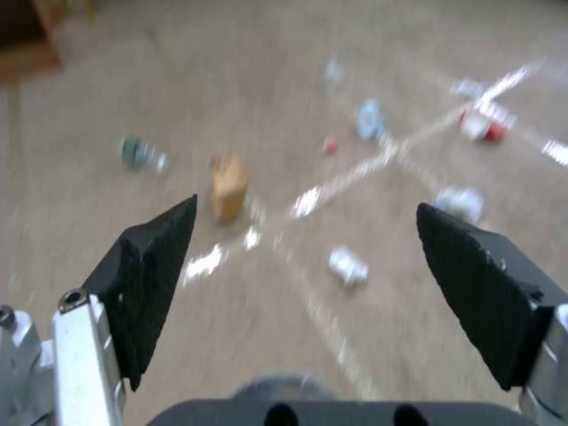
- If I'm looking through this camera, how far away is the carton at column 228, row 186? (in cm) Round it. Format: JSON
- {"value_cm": 81}
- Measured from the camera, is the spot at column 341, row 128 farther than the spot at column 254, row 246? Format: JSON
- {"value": true}
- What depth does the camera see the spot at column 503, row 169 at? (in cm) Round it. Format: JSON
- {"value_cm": 101}
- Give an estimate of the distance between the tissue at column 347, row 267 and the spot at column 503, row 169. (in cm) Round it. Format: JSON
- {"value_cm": 70}
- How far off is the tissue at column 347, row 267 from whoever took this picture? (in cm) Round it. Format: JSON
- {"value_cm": 74}
